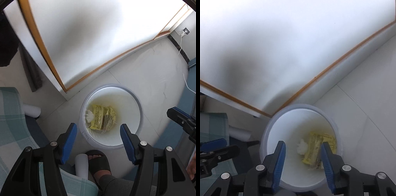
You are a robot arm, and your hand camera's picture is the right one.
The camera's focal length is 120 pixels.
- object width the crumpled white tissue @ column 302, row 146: 44 mm
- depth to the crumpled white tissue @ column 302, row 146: 396 mm
